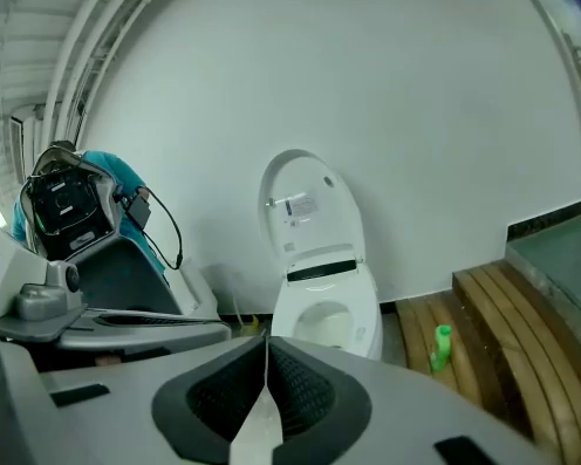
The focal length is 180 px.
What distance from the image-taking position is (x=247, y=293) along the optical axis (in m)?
1.166

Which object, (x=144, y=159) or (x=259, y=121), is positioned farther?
(x=144, y=159)

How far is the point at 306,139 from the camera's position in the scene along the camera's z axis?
744mm

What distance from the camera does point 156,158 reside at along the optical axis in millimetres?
945

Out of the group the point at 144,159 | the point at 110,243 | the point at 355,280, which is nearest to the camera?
the point at 110,243

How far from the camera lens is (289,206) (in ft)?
2.612

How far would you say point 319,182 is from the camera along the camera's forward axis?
2.450 ft

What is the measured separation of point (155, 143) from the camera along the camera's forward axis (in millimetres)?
910

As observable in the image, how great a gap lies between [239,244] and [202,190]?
1.265 feet

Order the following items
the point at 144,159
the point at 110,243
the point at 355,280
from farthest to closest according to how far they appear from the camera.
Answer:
the point at 144,159, the point at 355,280, the point at 110,243

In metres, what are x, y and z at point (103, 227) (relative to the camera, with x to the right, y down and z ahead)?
(-0.585, -0.036, 0.387)

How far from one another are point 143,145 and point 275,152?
96.8cm

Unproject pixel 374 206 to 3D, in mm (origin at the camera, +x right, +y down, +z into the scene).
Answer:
(375, -120, 775)

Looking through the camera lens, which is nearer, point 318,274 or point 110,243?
point 110,243

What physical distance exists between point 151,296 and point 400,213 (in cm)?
103.6

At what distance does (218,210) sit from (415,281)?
1.152 m

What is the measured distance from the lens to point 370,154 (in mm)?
706

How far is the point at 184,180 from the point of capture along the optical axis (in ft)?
3.116

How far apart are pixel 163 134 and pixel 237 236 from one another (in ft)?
2.634

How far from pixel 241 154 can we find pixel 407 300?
116.7 cm

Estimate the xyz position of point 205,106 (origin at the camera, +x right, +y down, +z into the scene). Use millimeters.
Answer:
(-420, -680, 780)

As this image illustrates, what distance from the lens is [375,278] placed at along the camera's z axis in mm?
891

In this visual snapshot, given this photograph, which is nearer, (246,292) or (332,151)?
(332,151)
